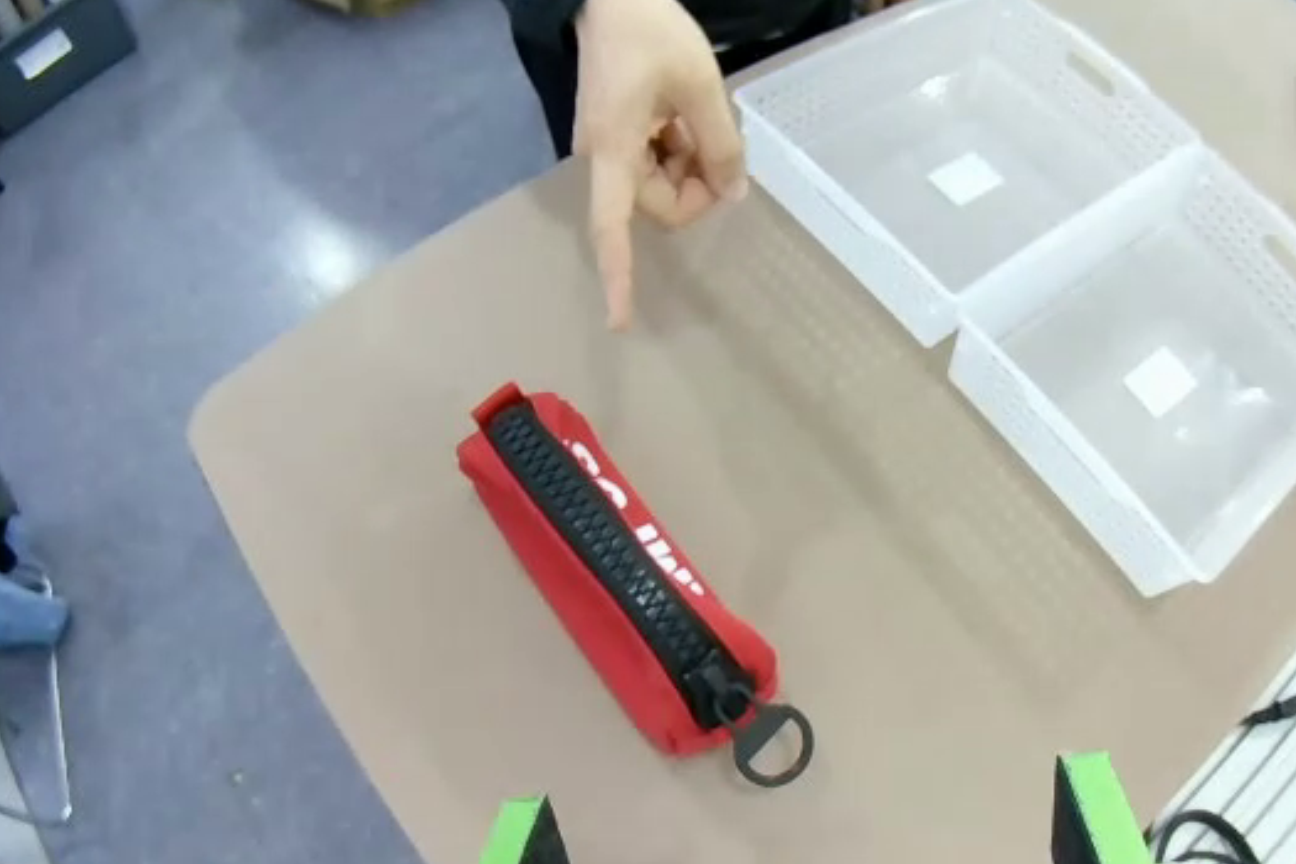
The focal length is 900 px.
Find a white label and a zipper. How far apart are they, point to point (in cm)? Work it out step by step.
White label: pixel (966, 178), depth ≈ 61.8 cm
Zipper: pixel (702, 667), depth ≈ 40.4 cm
Difference across the image ≈ 38.3 cm
Depth difference = 61.8 − 40.4 = 21.4 cm
Total distance = √(difference across the image² + depth difference²) = √(38.3² + 21.4²) = 43.9 cm
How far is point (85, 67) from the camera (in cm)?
191.5
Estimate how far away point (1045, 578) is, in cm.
51.9
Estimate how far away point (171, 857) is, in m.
1.285
